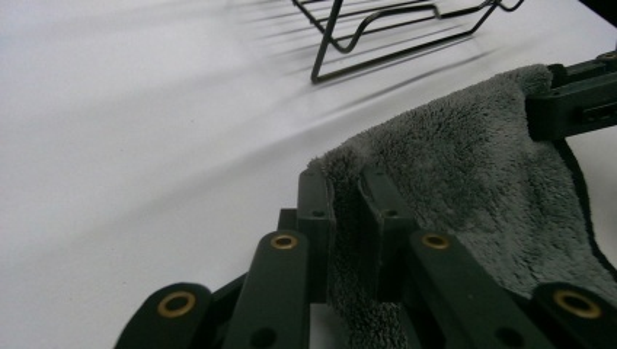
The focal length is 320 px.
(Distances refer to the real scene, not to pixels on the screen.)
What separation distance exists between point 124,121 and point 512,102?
19.3 centimetres

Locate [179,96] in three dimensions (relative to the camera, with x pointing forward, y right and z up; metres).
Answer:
(0.177, -0.073, 0.044)

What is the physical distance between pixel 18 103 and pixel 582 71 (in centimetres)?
27.6

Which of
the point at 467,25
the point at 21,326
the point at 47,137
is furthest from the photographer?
the point at 467,25

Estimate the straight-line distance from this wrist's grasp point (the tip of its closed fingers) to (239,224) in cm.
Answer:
5.7

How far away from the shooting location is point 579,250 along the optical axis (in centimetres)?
16.1

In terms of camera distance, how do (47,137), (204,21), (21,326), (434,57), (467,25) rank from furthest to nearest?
1. (467,25)
2. (434,57)
3. (204,21)
4. (47,137)
5. (21,326)

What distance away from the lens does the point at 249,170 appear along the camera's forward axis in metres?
0.16

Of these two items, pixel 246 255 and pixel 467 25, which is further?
pixel 467 25

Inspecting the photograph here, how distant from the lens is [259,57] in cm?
21.1

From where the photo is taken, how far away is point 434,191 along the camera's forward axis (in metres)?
0.14

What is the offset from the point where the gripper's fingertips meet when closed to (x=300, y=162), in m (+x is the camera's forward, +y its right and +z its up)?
(0.062, -0.014, 0.014)

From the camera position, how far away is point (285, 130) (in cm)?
18.5

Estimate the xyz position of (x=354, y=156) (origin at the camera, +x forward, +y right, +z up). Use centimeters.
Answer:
(10.8, 1.5, 0.6)

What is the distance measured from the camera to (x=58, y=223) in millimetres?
128

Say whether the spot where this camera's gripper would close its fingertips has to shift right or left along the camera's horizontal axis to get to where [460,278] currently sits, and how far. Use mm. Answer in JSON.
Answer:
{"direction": "right", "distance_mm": 18}

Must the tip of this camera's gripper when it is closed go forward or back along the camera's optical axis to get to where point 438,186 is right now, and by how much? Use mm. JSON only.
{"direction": "forward", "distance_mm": 28}

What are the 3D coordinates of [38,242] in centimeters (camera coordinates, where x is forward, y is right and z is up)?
(12.3, -10.6, -2.7)

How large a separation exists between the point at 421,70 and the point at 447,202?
0.478ft

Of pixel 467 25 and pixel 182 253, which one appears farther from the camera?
pixel 467 25

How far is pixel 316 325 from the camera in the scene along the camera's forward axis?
0.386 ft

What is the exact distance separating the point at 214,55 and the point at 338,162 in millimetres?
137

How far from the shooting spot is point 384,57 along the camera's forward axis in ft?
0.81

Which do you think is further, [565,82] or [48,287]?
[565,82]

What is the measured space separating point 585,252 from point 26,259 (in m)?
0.25

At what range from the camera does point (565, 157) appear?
0.16 meters

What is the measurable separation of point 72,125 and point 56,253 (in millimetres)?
64
